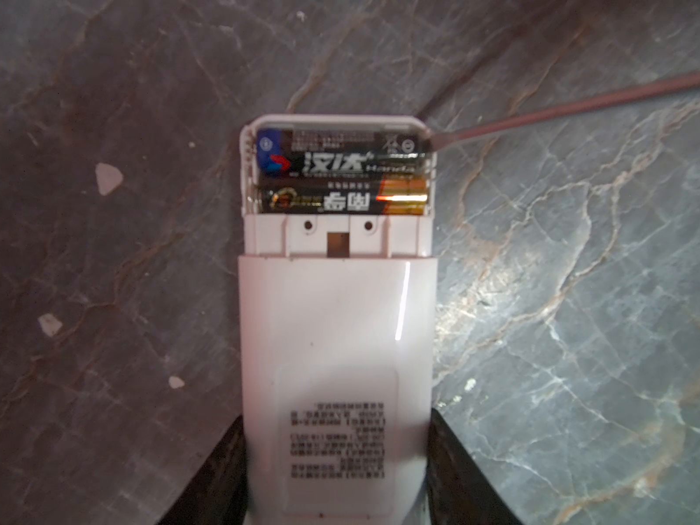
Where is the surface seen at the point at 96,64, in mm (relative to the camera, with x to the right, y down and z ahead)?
(-75, -54, 82)

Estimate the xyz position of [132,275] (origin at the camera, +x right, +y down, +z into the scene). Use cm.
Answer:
(-6.9, 0.4, 9.0)

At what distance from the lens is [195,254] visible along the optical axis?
0.090 meters

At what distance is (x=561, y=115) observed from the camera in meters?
0.090

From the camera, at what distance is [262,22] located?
0.083 m

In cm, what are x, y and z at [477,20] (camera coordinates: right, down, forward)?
(3.6, -6.5, 8.6)

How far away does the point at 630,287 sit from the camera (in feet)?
0.319

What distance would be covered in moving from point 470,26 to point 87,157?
11.9 cm

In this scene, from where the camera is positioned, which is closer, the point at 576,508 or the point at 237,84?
the point at 237,84

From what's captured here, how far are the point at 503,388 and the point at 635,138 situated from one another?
0.081 m

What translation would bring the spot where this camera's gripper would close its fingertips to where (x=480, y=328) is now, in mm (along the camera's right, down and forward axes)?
(47, -31, 2)

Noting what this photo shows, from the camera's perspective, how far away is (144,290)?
9.0 cm

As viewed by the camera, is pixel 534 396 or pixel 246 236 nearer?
pixel 246 236

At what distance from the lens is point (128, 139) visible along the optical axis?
0.085 m

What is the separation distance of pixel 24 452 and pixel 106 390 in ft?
0.120

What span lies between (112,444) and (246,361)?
0.062 metres

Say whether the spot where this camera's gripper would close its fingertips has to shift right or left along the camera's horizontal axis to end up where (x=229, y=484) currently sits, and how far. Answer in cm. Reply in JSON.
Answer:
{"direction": "left", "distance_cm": 2.4}

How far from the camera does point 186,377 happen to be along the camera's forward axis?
0.094 m

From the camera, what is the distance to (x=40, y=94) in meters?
0.082

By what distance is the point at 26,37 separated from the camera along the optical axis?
8.1 cm

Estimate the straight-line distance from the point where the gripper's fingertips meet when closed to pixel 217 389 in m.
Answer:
0.039

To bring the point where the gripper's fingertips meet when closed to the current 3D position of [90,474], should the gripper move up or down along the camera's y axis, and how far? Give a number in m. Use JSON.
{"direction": "down", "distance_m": 0.017}

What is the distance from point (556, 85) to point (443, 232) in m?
0.051

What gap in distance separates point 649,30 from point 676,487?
136 mm

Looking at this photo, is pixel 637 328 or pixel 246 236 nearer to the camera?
pixel 246 236
